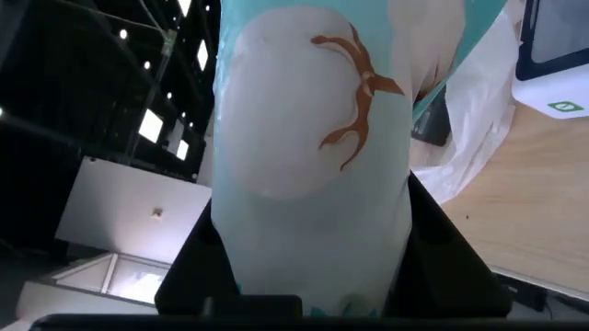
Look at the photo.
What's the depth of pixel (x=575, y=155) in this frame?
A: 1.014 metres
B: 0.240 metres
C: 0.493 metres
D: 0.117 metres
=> B
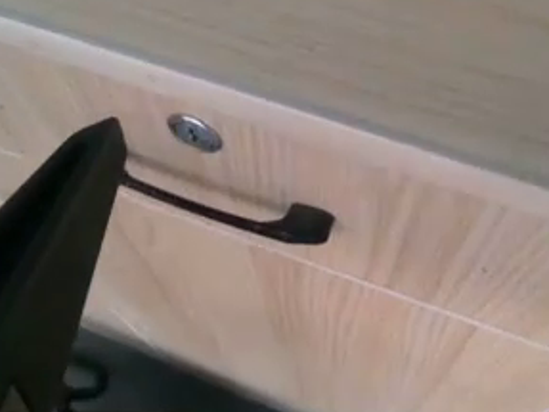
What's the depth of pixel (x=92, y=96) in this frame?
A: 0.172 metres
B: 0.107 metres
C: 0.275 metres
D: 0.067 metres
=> C
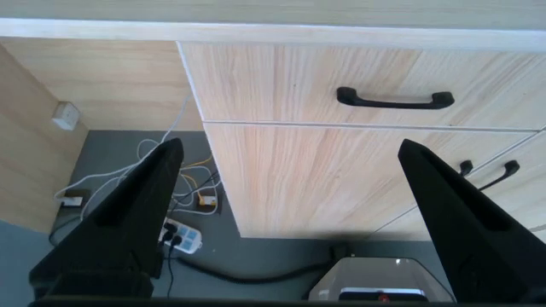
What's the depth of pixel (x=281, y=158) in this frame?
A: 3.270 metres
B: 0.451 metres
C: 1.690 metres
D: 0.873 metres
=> B
